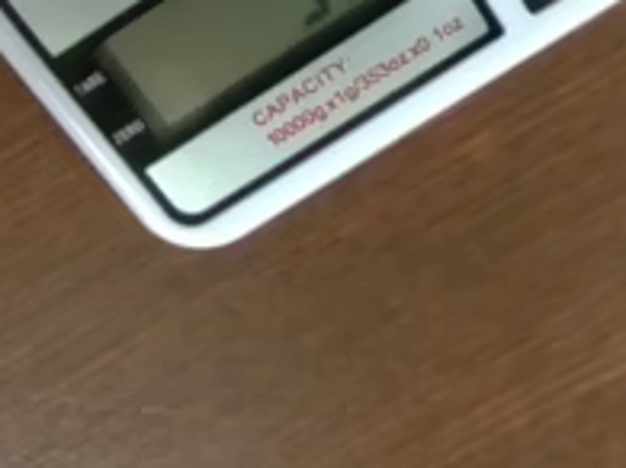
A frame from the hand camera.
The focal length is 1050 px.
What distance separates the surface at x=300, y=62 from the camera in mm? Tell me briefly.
Around 181mm.
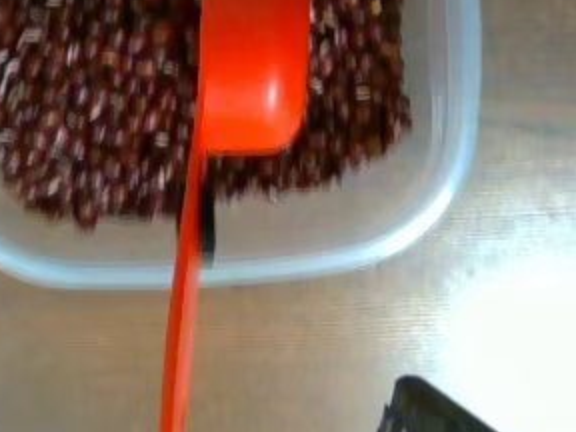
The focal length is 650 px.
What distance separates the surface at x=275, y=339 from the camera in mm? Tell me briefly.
Around 303mm.
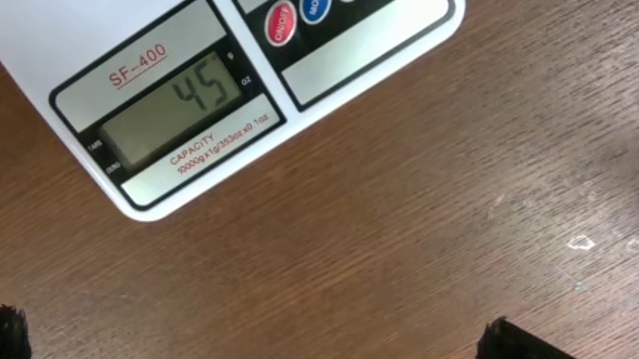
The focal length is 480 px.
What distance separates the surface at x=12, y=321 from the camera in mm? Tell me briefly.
Around 89mm.
